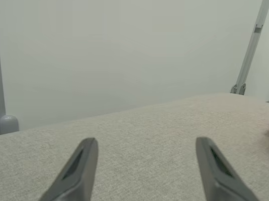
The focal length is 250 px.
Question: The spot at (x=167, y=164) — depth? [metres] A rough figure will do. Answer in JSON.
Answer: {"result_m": 0.24}

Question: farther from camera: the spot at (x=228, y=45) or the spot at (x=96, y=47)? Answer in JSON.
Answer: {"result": "spot at (x=228, y=45)"}

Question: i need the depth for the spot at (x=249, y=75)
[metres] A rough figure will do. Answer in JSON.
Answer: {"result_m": 1.19}

